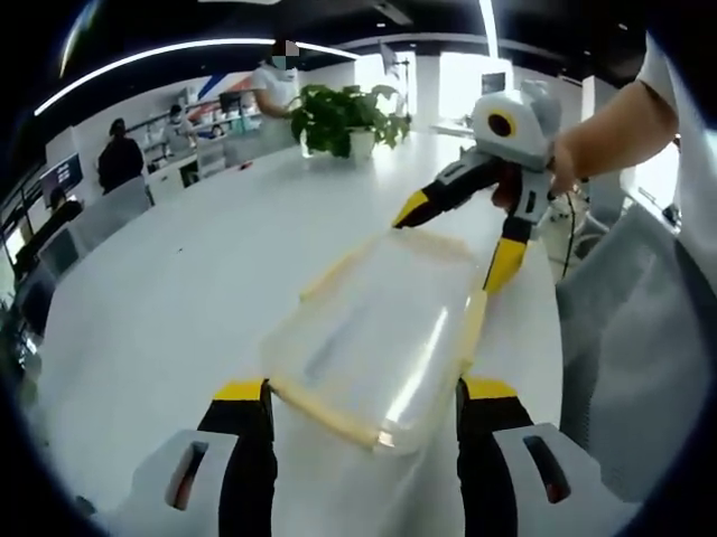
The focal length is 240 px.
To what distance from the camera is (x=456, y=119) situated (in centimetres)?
404.7

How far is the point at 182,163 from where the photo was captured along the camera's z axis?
195.0 centimetres

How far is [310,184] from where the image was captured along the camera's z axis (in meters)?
0.573

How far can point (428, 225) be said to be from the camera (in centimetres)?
38.1

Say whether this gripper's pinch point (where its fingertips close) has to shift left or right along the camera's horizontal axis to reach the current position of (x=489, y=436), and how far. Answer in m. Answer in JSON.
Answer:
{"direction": "right", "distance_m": 0.043}

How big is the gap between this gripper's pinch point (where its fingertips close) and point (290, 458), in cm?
9.9

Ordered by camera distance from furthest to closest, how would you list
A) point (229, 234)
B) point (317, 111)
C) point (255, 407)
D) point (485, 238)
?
point (317, 111)
point (229, 234)
point (485, 238)
point (255, 407)

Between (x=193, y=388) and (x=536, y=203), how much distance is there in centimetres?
34.7

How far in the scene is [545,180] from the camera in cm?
15.6

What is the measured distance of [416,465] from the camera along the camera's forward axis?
119mm

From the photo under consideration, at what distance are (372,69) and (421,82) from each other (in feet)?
4.178

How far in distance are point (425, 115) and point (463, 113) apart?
0.915 m

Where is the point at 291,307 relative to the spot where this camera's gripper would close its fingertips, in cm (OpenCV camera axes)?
(-7.5, -0.9, 12.1)

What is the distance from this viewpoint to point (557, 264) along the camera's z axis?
58.75 inches

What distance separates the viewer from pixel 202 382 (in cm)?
16.6

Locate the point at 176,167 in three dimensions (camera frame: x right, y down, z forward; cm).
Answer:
(-212.4, -114.6, 187.0)

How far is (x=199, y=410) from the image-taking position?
143 mm

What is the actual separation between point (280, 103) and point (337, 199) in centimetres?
125.9

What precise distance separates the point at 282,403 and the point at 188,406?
0.319 feet

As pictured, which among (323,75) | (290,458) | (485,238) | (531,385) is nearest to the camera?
(290,458)

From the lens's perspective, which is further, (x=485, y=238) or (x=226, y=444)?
(x=485, y=238)

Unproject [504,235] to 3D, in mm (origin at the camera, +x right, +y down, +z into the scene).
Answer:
(108, -26, 161)

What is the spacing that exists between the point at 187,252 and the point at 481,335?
0.464 m

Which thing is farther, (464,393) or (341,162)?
(341,162)

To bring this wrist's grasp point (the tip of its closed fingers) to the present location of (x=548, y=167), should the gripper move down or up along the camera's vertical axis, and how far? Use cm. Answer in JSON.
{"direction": "up", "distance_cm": 14.7}

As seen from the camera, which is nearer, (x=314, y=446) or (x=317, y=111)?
(x=314, y=446)

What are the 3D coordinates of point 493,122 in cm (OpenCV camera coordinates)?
(11.1, -12.6, 15.5)
